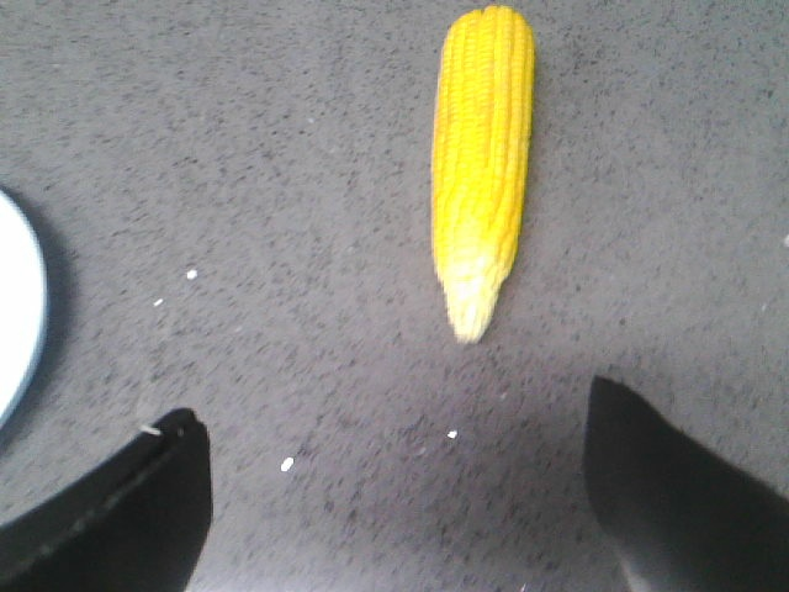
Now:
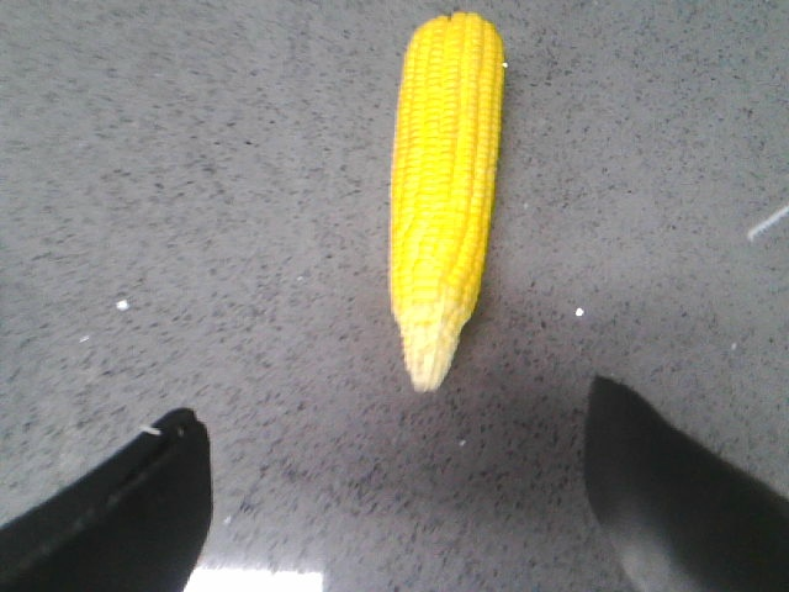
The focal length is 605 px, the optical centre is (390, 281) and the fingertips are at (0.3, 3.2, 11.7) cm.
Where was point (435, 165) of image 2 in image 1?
[472, 137]
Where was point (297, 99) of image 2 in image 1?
[345, 93]
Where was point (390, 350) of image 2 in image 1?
[434, 311]
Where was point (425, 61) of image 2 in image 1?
[461, 48]
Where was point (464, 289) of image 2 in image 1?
[502, 246]
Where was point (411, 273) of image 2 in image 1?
[452, 233]
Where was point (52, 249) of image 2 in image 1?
[130, 226]
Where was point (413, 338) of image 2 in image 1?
[456, 293]
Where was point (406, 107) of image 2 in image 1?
[444, 91]
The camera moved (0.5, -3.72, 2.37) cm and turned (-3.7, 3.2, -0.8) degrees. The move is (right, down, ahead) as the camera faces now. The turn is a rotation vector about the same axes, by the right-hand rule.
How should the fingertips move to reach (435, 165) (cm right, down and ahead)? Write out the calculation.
Same point in image 1: (472, 137)
Lens distortion: small
With the camera's turn undone = (472, 137) rotated by (3.7, -3.2, 0.8) degrees = (441, 97)
Disparity in y = 97 - 165 = -68 px
Pixels from centre = 97 - 281 = -184 px
Depth = (focal length * move down - pixels from centre * move ahead) / disparity = (605 * (-3.72) - (-184) * 2.37) / (-68) = (-2250.6 - (-436.08)) / (-68) = -1814.52 / (-68) = 26.7 cm
Right of the camera = (x - centre x) * depth / focal length = (435 - 390) * 26.7 / 605 = 2.0 cm
Down from the camera = (y - centre y) * depth / focal length = (165 - 281) * 26.7 / 605 = -5.1 cm
From the fingertips = (right, down, depth) - fingertips = (2.0, -5.1, 26.7) - (0.3, 3.2, 11.7) = (1.7, -8.3, 15.0) cm
If I closed now, would that point be between the fingertips? no
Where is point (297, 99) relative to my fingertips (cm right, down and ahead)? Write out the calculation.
Same point in image 1: (345, 93)
Lens distortion: small
With the camera's turn undone = (345, 93) rotated by (3.7, -3.2, 0.8) degrees = (312, 47)
Disparity in y = 47 - 99 = -52 px
Pixels from centre = 47 - 281 = -234 px
Depth = (focal length * move down - pixels from centre * move ahead) / disparity = (605 * (-3.72) - (-234) * 2.37) / (-52) = (-2250.6 - (-554.58)) / (-52) = -1696.02 / (-52) = 32.6 cm
Right of the camera = (x - centre x) * depth / focal length = (297 - 390) * 32.6 / 605 = -5.0 cm
Down from the camera = (y - centre y) * depth / focal length = (99 - 281) * 32.6 / 605 = -9.8 cm
From the fingertips = (right, down, depth) - fingertips = (-5.0, -9.8, 32.6) - (0.3, 3.2, 11.7) = (-5.3, -13.0, 20.9) cm
If I closed now, would that point be between the fingertips? no
